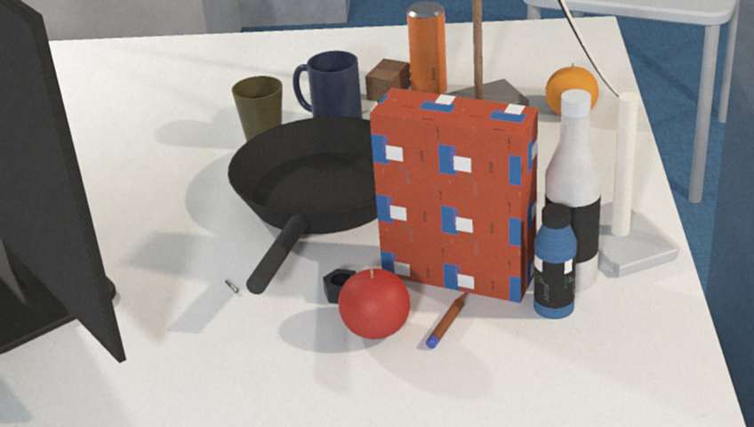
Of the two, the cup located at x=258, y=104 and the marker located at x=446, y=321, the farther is the cup.
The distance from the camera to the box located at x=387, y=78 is 1.7 metres.
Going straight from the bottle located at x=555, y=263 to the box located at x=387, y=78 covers 0.5 metres.
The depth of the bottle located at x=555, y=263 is 1.2 metres.
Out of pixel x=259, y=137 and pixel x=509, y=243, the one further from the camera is pixel x=259, y=137.
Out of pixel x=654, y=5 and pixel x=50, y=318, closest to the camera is pixel x=50, y=318.
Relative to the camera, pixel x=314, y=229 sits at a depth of 1.4 metres.
